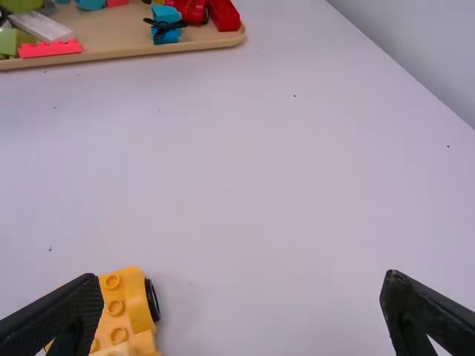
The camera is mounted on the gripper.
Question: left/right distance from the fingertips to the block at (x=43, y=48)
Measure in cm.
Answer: Left 23.0 centimeters

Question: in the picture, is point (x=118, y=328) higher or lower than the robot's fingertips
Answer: Lower

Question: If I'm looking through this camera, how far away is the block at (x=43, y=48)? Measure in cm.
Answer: 33.6 centimeters

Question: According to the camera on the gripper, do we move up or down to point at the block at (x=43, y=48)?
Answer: Up

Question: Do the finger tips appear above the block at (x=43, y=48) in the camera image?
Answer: No

